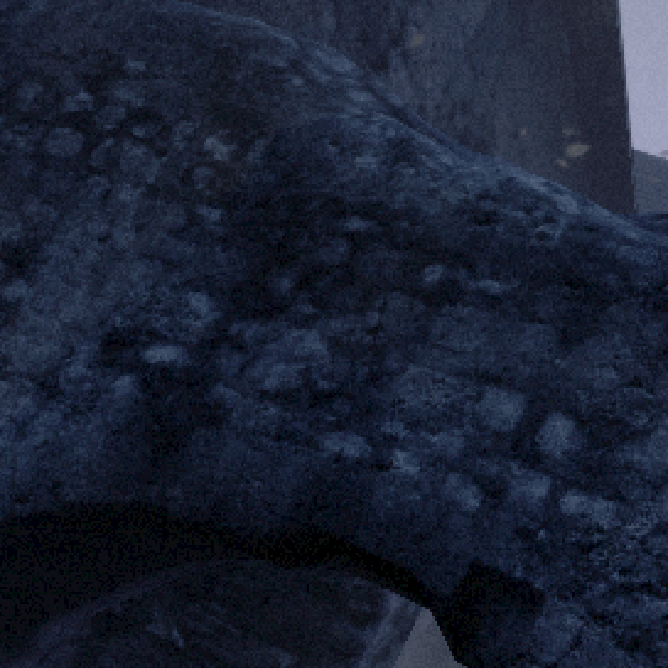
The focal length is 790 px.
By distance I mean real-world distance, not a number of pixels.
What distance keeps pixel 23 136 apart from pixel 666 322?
6.32 ft

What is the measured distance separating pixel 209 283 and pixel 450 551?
37.9 inches

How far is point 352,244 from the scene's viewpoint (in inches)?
77.6

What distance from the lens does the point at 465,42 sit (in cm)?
470

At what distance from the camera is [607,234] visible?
1668 mm

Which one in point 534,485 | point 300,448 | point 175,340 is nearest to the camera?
point 534,485

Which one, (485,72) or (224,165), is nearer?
(224,165)

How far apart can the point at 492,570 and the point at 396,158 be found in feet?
3.44

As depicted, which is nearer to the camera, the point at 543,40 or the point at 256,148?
the point at 256,148

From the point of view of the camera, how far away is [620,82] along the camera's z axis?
21.7 ft

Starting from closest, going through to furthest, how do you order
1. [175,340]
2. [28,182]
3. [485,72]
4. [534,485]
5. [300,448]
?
1. [534,485]
2. [300,448]
3. [175,340]
4. [28,182]
5. [485,72]

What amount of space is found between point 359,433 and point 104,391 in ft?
2.38

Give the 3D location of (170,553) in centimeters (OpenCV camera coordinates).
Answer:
(-47, 66, 239)

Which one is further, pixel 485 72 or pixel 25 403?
pixel 485 72

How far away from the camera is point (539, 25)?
6282 millimetres

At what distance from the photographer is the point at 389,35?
4081mm

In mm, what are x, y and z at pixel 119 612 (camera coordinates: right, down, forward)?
(-909, 1221, 3515)

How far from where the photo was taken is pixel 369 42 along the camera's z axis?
13.0ft

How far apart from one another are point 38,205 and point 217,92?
0.58 metres

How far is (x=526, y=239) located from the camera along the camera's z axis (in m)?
1.75

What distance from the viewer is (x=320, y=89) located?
2.29 m

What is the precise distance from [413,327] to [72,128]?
126 cm

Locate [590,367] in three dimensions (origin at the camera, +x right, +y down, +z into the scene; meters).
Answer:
(0.52, 0.06, 1.55)
